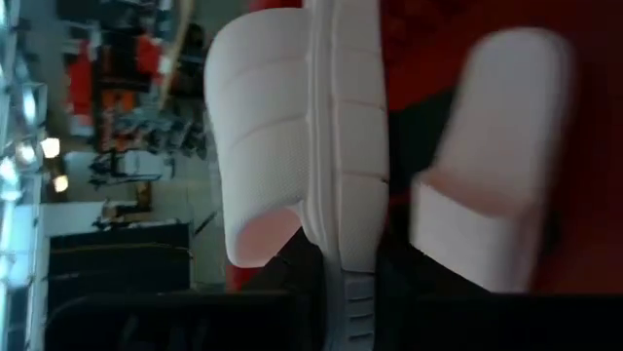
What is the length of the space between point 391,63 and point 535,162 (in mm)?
224

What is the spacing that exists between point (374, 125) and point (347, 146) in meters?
0.010

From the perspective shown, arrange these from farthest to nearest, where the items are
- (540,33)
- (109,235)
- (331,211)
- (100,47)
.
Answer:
(109,235) → (100,47) → (540,33) → (331,211)

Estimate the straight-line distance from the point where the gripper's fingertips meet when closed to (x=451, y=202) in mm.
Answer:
154

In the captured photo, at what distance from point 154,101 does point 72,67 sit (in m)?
0.607

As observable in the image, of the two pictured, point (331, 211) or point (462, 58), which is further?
point (462, 58)

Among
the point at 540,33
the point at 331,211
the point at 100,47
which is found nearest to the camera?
the point at 331,211

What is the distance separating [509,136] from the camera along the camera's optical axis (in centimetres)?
23.2

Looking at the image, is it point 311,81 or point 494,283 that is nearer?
point 311,81

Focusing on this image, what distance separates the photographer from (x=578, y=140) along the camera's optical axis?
0.242m

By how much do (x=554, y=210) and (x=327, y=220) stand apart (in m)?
0.260

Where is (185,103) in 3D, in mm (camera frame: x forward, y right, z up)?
(2828, -1153, 672)

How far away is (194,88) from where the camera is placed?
291.0 centimetres

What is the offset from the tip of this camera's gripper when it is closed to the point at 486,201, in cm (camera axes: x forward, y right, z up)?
(12.0, 11.6, 0.2)

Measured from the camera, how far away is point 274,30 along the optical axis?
96 millimetres

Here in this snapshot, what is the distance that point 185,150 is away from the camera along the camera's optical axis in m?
3.381

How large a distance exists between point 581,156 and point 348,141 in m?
0.251

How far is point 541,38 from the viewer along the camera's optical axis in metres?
0.212

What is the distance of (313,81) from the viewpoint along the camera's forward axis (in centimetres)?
9.0

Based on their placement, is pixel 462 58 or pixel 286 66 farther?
pixel 462 58

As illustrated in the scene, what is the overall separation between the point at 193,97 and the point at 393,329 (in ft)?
10.243

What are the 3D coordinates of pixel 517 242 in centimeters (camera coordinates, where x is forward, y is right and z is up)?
(21.4, 13.9, -4.4)

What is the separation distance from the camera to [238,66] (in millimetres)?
98

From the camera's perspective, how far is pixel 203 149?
3.421 metres

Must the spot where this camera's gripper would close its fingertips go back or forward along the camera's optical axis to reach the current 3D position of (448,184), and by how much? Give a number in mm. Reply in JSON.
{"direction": "forward", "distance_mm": 146}

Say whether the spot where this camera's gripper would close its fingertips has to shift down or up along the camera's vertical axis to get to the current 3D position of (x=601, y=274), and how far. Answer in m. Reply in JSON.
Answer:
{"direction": "down", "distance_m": 0.052}

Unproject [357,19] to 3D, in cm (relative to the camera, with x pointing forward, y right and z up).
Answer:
(9.4, 1.3, 4.8)
